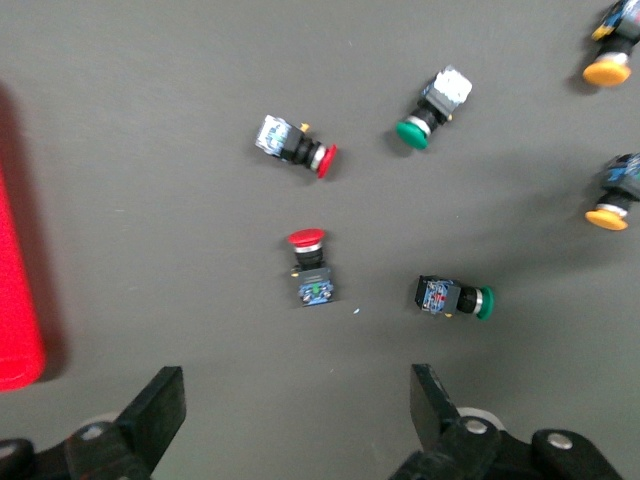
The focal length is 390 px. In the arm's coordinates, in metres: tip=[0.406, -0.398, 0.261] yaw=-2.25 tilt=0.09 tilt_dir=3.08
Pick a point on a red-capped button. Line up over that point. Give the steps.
Red-capped button: at (301, 239)
Where the gripper would land: (301, 266)
Offset right in the picture ≈ 0.000 m
Offset up in the picture ≈ 0.030 m
Picture right, in the arm's axes = (cos(yaw), sin(yaw)) = (cos(-2.25), sin(-2.25)) = (-0.628, -0.778)
Picture up, in the arm's axes = (-sin(yaw), cos(yaw)) = (0.778, -0.628)
Move = offset right × picture right + offset up × picture up = 0.000 × (-0.628, -0.778) + 0.030 × (0.778, -0.628) = (0.023, -0.019) m
Target = tip + move = (0.406, -0.398) + (0.023, -0.019) = (0.429, -0.417) m
Length of the move = √(0.023² + (-0.019)²) = 0.030 m
Lined up to begin with (within 0.02 m)? 0.030 ≥ 0.02, so no
